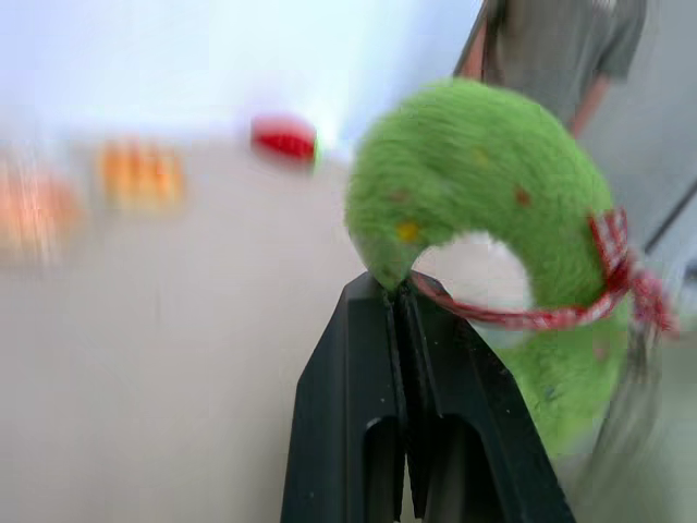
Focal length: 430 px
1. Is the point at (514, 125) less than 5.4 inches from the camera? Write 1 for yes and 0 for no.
1
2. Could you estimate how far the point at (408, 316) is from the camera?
roughly 2.8 inches
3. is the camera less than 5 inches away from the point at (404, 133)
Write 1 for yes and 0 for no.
1
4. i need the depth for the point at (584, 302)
roughly 3.0 inches
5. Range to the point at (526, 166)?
roughly 2.7 inches
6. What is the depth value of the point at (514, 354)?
roughly 3.5 inches
